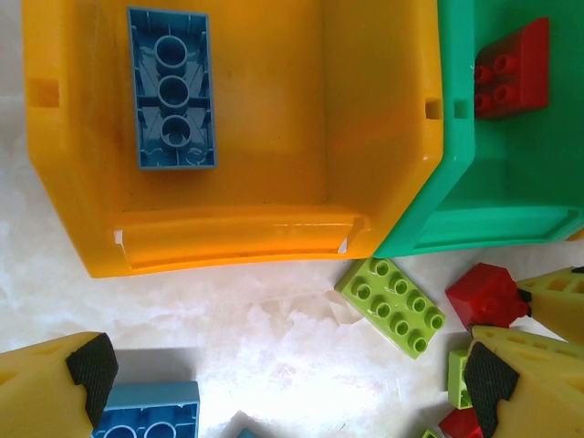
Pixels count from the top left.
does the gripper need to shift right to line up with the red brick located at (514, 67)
Yes.
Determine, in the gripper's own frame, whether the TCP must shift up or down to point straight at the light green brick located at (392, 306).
Down.
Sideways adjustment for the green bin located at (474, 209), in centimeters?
8.6 centimeters to the right.
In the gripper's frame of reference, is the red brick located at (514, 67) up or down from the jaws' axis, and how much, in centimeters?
6.3 centimeters up.
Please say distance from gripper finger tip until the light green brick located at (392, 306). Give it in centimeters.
11.9 centimeters.
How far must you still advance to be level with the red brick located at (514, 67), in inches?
5.4 inches.
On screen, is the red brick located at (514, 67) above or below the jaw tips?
Above.
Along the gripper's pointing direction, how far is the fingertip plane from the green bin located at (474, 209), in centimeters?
8.2 centimeters.
